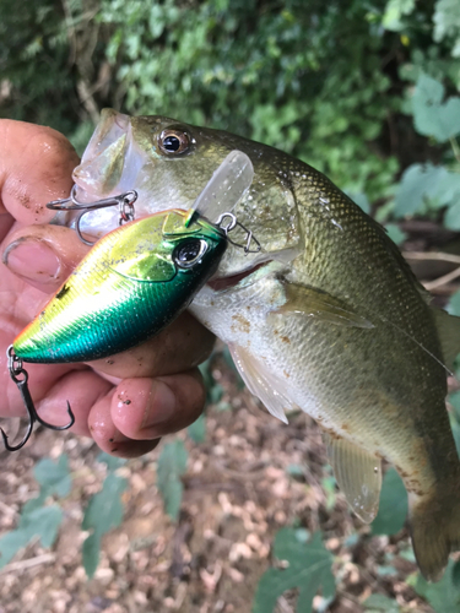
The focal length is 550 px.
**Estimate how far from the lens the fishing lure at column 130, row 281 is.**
5.2 inches.

